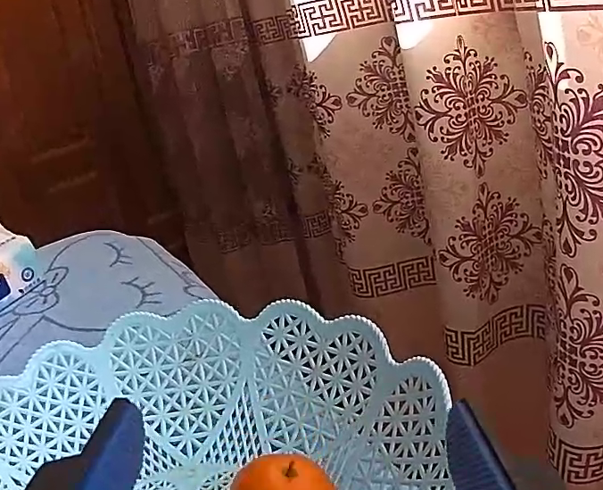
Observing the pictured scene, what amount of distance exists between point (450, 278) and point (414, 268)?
0.684ft

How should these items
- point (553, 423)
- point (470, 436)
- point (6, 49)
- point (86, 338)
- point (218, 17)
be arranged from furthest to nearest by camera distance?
point (6, 49) → point (218, 17) → point (553, 423) → point (86, 338) → point (470, 436)

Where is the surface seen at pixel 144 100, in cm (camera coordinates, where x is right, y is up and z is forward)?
(-41.1, 38.2, 136.5)

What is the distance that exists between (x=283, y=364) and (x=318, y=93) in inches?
21.85

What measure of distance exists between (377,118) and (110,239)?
405 millimetres

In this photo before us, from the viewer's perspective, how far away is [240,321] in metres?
0.260

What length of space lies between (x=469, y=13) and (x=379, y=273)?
42.6 centimetres

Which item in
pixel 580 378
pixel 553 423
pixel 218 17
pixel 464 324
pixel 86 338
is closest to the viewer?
pixel 86 338

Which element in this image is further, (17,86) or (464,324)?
(17,86)

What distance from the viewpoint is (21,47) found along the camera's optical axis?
47.45 inches

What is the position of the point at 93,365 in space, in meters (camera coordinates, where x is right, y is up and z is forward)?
(-0.102, -0.059, 0.251)

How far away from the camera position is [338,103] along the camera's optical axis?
0.741 meters

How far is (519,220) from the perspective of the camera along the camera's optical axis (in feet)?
1.960

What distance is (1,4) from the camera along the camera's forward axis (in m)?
1.150

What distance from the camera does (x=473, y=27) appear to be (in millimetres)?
516

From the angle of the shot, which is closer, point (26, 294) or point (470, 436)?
point (470, 436)

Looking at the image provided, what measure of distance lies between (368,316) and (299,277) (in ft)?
1.096

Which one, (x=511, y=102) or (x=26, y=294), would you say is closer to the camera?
(x=26, y=294)

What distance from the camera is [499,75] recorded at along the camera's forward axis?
0.538m

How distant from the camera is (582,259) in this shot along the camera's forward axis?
0.352m

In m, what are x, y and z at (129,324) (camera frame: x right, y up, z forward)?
(-0.085, -0.039, 0.261)

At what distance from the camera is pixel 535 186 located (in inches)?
22.79

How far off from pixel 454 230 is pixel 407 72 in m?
0.175
